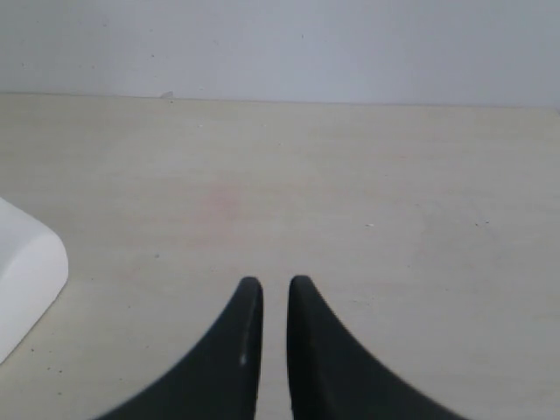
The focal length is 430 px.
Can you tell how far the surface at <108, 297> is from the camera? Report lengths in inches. Around 14.0 in.
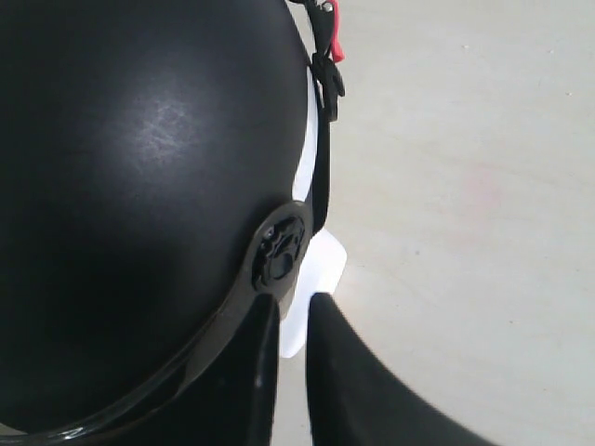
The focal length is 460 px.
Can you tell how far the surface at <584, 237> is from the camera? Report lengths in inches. Around 17.1 in.
